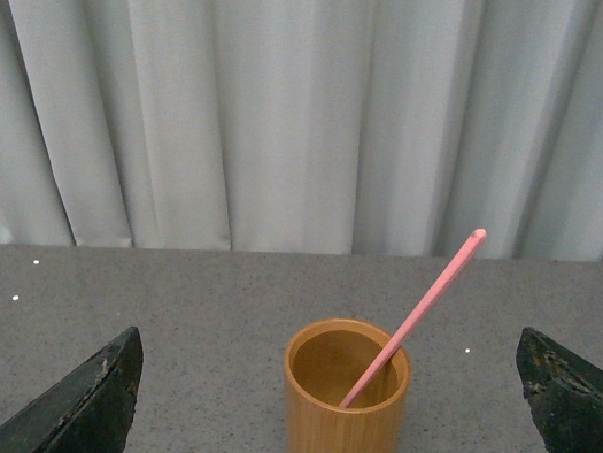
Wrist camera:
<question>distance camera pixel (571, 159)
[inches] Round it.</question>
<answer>About 25 in.</answer>
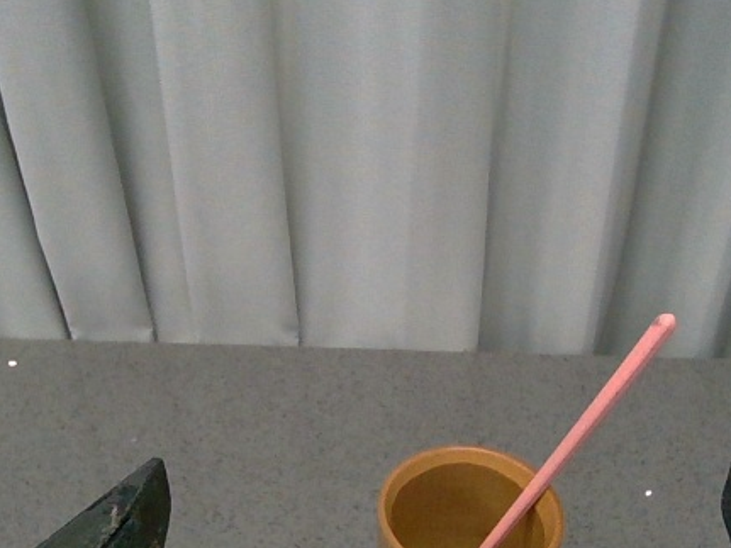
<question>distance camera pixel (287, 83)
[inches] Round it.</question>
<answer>About 22 in.</answer>
